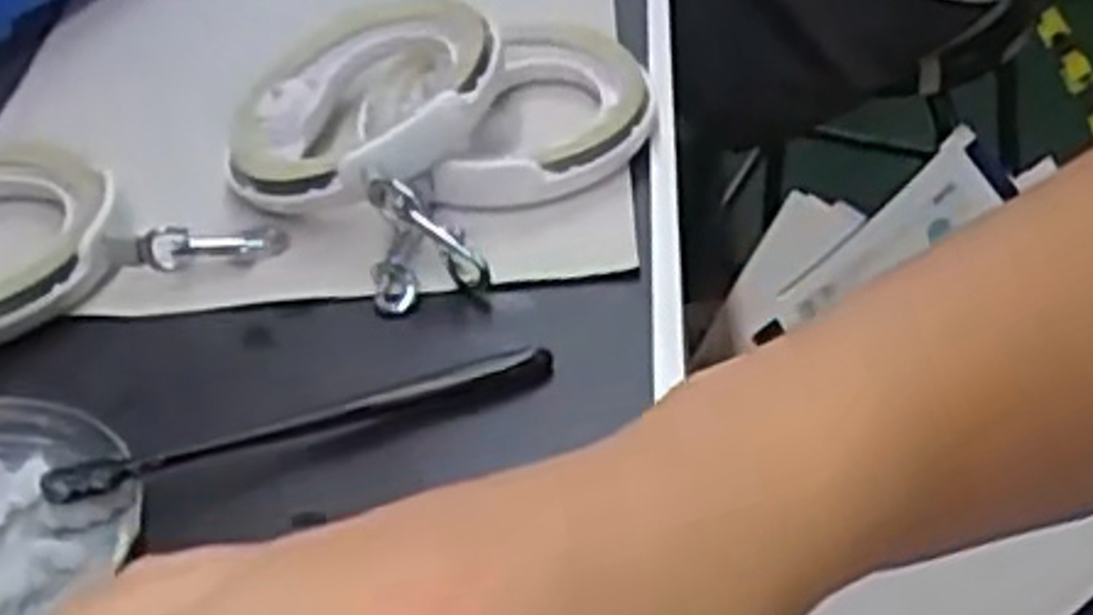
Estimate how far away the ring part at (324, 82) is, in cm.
61.7
